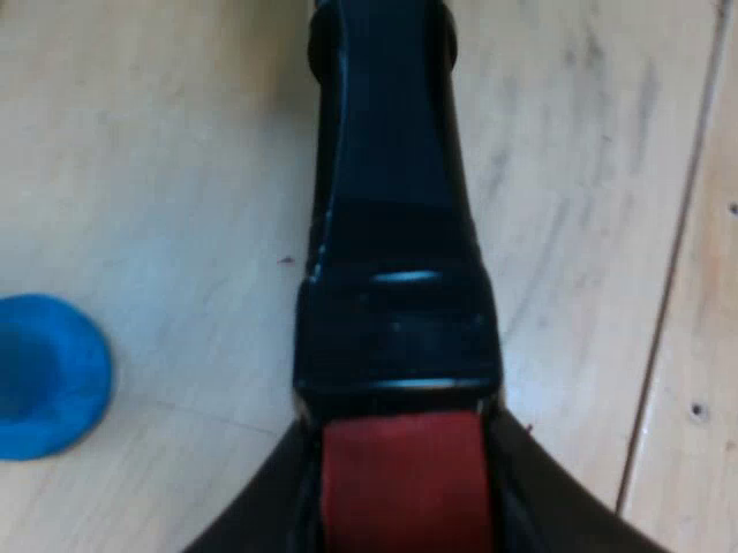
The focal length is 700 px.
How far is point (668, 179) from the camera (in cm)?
24.4
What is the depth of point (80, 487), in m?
0.214
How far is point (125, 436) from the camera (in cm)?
21.8
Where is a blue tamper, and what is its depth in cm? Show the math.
Pixel: (46, 375)
Edges: (57, 298), (57, 453)
Span in the image = 453 - 298 = 155 px
Physical span ~ 4.6 cm
Distance from the camera = focal length * physical span / span in the image = 700 * 4.6 / 155 = 20.8 cm
